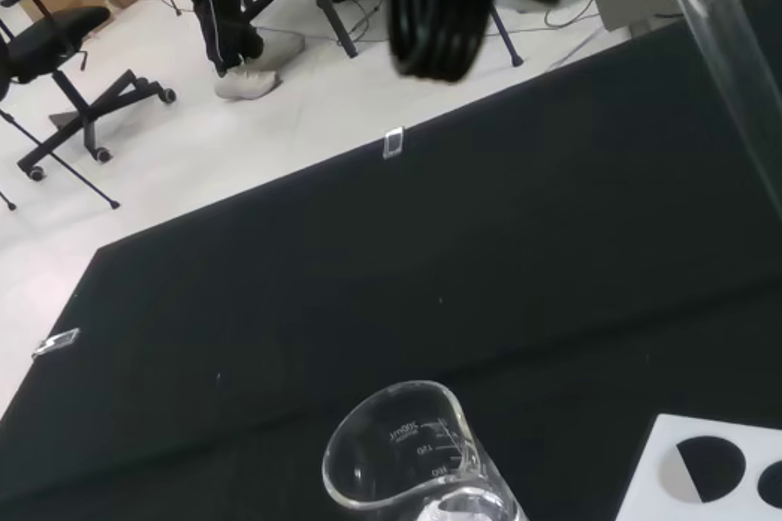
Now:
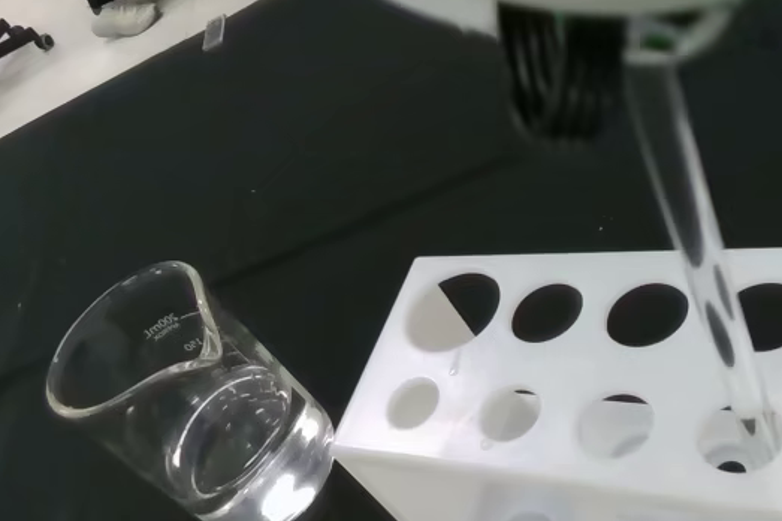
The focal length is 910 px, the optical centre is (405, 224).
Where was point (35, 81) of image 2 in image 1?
[155, 132]
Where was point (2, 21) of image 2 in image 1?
[129, 72]
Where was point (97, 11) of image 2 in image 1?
[222, 74]
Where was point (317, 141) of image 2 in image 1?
[503, 263]
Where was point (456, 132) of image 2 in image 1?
[641, 275]
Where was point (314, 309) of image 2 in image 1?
[509, 423]
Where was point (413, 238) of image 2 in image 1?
[603, 371]
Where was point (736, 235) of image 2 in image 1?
out of view
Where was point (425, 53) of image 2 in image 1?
[606, 193]
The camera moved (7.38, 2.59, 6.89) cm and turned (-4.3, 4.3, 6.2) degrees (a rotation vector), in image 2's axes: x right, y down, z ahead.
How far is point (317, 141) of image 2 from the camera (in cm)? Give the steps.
Match in image 1: (503, 263)
Lens distortion: small
With the camera's turn undone = (503, 263) rotated by (4.3, -4.3, -6.2) degrees = (434, 188)
Shift in x = 434 - 317 = 117 px
Pixels from centre = 434 - 405 = 29 px
Depth = (focal length × move right - pixels from centre × move ahead) / shift = (910 × 7.38 - 29 × 6.89) / 117 = (6715.8 - 199.81) / 117 = 6515.99 / 117 = 55.7 cm
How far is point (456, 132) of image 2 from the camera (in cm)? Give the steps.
Match in image 1: (641, 275)
Lens distortion: small
With the camera's turn undone = (641, 275) rotated by (4.3, -4.3, -6.2) degrees = (570, 185)
Shift in x = 570 - 456 = 114 px
Pixels from centre = 570 - 405 = 165 px
Depth = (focal length × move right - pixels from centre × move ahead) / shift = (910 × 7.38 - 165 × 6.89) / 114 = (6715.8 - 1136.85) / 114 = 5578.95 / 114 = 48.9 cm
